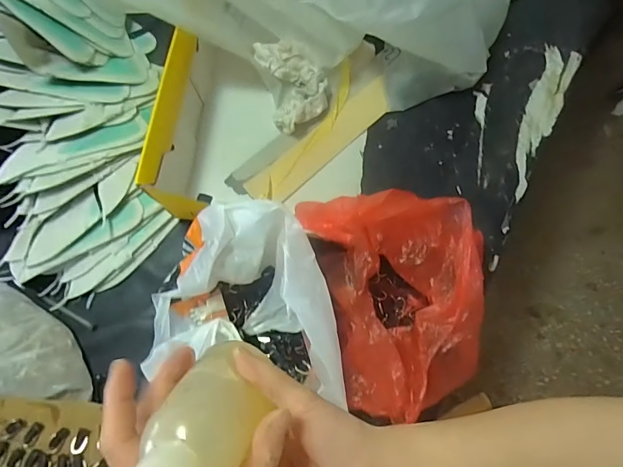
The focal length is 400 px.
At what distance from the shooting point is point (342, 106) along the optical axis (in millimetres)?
571

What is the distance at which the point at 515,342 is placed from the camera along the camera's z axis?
1.226 m

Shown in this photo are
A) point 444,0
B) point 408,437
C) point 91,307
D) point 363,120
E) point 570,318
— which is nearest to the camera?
point 408,437

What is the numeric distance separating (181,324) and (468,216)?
1.076 feet

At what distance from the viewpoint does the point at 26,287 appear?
20.59 inches

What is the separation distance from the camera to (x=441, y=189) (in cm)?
54.5

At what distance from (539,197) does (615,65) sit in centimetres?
52.3

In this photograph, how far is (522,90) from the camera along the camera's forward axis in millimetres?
581

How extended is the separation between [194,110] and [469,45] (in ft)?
1.229

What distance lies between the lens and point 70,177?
49.2cm

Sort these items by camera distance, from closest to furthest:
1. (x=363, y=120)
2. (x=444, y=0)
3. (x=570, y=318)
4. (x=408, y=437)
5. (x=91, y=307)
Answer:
(x=408, y=437) → (x=444, y=0) → (x=91, y=307) → (x=363, y=120) → (x=570, y=318)

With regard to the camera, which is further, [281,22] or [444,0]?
[281,22]

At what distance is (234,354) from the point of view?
262mm

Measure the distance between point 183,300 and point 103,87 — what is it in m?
0.315

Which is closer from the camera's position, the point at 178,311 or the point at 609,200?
the point at 178,311

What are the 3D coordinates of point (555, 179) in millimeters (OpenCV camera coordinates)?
(799, -178, 1317)

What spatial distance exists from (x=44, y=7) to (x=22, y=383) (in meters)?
0.455

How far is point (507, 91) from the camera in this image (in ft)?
1.910

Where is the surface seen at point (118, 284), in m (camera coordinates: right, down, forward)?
(-0.250, 0.066, 0.521)

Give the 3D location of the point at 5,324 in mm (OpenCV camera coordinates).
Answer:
(-355, 106, 466)

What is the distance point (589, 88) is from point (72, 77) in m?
1.534

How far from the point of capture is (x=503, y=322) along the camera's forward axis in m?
1.236

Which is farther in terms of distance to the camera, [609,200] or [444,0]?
[609,200]
